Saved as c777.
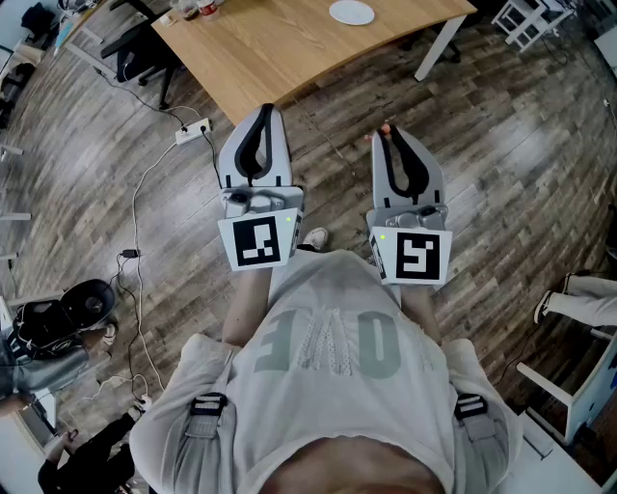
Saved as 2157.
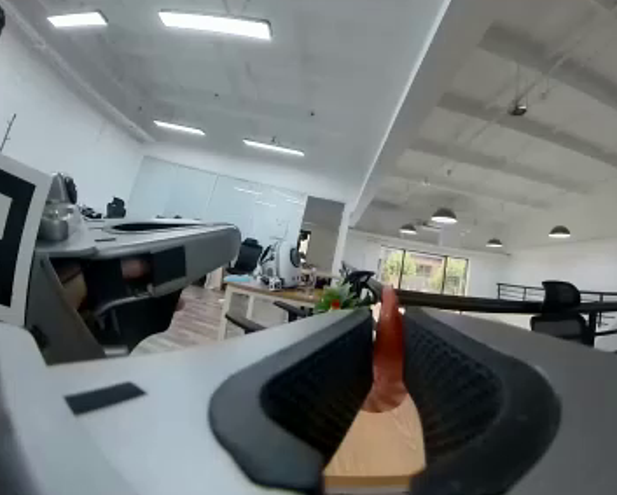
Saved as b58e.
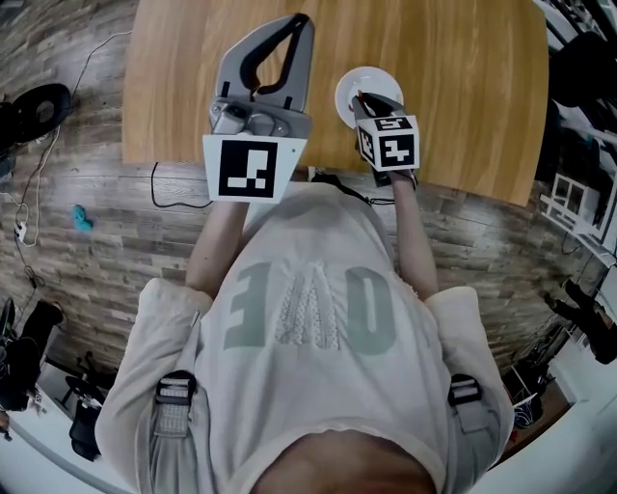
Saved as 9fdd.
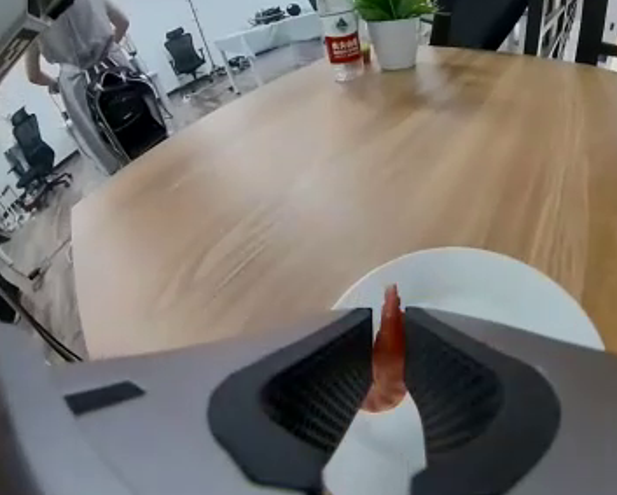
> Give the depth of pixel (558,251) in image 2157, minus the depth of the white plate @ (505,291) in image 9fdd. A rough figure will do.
4.6 metres
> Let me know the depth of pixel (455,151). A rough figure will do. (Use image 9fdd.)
0.2 metres
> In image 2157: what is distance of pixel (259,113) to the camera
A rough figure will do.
5.3 metres
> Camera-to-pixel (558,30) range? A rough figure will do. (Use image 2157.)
1.2 metres
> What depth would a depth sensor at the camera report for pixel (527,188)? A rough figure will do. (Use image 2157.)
4.7 metres
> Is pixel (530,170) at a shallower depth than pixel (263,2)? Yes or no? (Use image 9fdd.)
yes
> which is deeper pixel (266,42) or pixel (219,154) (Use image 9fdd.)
pixel (266,42)
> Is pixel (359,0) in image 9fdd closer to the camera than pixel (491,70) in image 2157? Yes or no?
yes
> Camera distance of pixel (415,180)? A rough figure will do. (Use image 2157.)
5.8 metres
